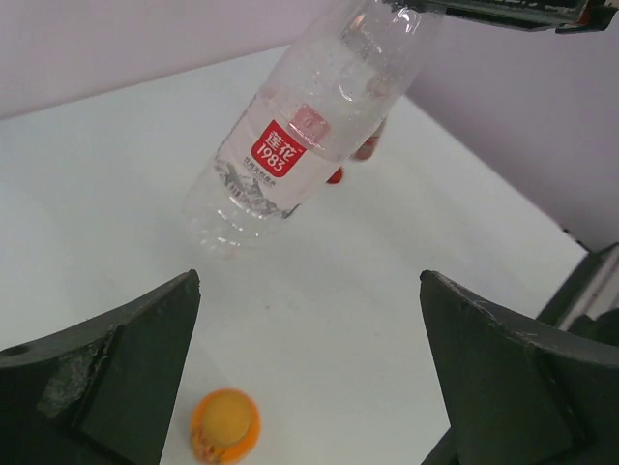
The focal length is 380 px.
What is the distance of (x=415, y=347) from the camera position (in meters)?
0.498

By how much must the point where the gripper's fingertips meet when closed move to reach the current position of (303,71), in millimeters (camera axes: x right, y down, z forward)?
(-3, -102, 44)

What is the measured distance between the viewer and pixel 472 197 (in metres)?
0.677

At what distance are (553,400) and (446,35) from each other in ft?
2.749

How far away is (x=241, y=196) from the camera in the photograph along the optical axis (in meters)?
0.230

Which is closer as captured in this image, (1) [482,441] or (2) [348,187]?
(1) [482,441]

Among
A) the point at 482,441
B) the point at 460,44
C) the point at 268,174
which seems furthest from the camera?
the point at 460,44

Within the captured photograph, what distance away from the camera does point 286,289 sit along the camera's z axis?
50.2 cm

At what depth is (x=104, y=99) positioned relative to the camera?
607mm

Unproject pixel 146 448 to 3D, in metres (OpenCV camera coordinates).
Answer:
(-0.046, 0.058, 0.103)

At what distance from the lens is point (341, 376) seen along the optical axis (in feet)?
1.498

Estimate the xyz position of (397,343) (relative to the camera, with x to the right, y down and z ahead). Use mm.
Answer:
(112, 142, 496)

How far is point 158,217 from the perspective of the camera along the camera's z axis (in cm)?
51.7

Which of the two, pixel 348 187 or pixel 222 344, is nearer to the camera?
pixel 222 344

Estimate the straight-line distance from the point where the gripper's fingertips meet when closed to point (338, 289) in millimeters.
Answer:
376

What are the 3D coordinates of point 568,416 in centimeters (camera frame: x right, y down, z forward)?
(4.3, 3.1, 6.4)

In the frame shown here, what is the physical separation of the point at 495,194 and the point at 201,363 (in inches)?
22.88

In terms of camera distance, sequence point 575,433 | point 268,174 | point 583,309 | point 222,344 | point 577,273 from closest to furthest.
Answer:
point 575,433
point 268,174
point 222,344
point 583,309
point 577,273

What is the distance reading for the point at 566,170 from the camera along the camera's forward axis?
699 millimetres

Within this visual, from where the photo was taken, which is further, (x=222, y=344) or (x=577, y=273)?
(x=577, y=273)

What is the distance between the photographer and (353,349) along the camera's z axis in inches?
18.85

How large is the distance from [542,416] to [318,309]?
1.419ft

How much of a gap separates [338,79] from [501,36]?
0.655m

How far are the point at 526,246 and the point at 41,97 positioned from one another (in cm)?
80.9

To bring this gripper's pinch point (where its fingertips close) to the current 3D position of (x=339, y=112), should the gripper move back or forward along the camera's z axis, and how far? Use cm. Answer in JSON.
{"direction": "forward", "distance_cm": 4.3}

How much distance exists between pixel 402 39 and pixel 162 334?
6.31 inches

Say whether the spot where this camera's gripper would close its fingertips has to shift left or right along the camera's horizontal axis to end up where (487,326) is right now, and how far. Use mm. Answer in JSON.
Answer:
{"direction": "right", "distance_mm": 44}
